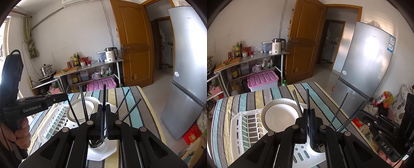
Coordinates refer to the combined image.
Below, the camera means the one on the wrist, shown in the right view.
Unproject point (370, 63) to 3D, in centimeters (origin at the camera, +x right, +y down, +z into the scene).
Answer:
(62.4, -27.5, 60.1)

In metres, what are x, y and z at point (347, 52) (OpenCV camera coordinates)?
(1.239, -1.256, 2.183)

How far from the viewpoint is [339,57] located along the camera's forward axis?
2.49 metres

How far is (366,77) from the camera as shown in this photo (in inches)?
27.09

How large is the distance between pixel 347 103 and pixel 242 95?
1.09 m

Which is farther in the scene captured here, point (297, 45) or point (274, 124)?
point (297, 45)

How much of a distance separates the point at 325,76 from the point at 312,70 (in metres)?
0.55

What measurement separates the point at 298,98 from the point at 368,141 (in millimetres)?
450

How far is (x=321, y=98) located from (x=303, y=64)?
1352 millimetres

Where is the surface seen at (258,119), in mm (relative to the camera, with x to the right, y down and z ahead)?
(-210, 120, 262)

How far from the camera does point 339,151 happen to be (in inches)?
1.76

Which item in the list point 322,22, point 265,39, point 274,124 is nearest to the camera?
point 274,124

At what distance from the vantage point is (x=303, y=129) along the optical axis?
76 mm

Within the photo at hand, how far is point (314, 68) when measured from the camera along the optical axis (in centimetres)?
270.9

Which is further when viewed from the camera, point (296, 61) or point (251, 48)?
point (296, 61)

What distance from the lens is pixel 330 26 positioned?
2.43 meters

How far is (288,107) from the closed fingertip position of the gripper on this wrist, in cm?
17.2

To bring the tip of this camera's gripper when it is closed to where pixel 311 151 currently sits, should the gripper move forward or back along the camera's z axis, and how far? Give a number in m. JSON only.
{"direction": "forward", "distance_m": 0.069}

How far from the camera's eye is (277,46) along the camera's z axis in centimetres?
94.0

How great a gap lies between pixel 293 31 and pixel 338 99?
1.27 m

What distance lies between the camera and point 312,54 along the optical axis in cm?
166.4

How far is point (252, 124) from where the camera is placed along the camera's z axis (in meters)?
0.24

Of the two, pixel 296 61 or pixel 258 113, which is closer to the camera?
pixel 258 113

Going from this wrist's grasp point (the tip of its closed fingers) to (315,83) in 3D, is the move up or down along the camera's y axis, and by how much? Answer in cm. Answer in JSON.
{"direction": "up", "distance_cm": 8.5}

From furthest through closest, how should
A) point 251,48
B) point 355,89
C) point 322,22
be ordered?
point 322,22 → point 251,48 → point 355,89

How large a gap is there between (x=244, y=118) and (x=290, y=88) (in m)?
0.32

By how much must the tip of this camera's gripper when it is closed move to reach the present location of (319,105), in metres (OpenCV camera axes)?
(0.053, 0.045, 0.289)
